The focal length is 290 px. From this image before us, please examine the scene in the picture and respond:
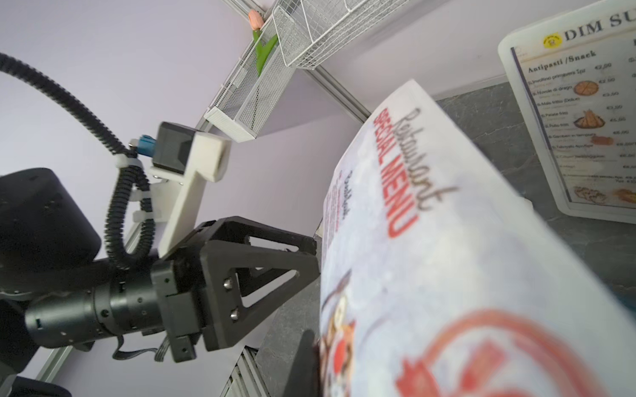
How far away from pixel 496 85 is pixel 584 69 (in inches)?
12.96

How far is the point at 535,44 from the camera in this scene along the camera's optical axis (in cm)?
24.8

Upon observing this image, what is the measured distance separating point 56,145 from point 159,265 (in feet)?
2.069

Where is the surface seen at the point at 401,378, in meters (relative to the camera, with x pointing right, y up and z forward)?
(0.016, -0.032, 0.057)

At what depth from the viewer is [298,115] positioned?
31.92 inches

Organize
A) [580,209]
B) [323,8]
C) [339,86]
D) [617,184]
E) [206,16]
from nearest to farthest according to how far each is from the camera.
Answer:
[617,184]
[580,209]
[323,8]
[206,16]
[339,86]

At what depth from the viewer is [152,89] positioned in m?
0.648

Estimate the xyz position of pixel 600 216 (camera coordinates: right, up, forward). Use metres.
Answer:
(0.312, -0.018, 0.319)

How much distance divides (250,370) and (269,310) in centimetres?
62.2

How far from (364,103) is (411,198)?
840mm

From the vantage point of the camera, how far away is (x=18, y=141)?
557 millimetres

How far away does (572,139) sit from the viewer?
0.284 meters

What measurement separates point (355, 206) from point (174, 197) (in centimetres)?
13.6

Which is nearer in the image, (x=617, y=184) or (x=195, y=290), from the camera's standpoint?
(x=195, y=290)

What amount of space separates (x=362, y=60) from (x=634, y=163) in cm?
56.6

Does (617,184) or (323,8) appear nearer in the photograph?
(617,184)

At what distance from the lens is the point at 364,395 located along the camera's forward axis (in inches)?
2.42

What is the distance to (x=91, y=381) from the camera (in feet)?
2.110

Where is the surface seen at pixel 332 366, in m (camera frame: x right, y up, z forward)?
(0.004, -0.039, 0.074)

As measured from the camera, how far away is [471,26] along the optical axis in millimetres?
496

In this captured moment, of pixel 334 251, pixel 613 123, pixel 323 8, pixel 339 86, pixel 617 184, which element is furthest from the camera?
pixel 339 86

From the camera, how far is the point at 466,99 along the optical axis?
0.579 meters

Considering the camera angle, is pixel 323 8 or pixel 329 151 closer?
pixel 323 8
